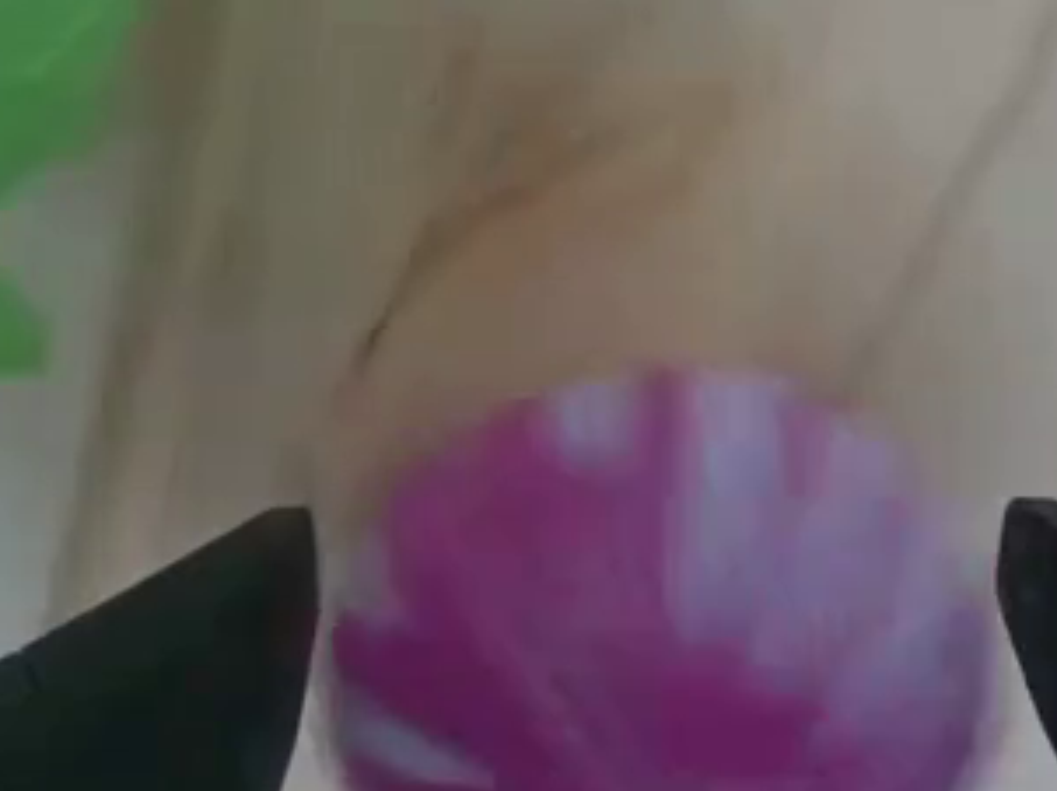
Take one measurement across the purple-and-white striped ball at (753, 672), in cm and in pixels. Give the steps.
Physical size ≈ 6.3 cm
Endpoints: (334, 672), (988, 672)
Size in the image = 988 - 334 = 654 px
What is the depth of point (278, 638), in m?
0.093
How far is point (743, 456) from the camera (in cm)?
10.3
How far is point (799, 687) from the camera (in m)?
0.100
